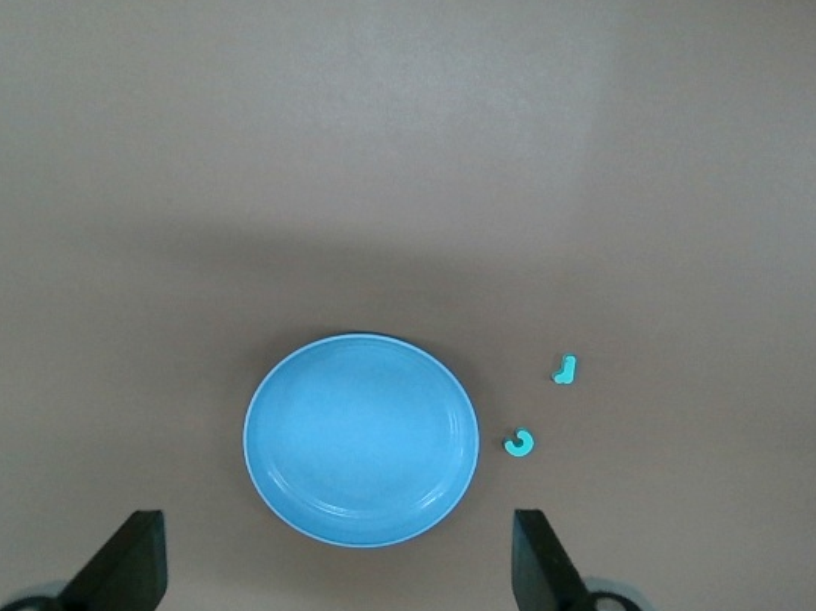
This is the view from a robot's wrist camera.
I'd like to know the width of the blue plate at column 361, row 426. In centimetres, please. 20 centimetres
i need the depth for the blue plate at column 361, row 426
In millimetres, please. 512 millimetres
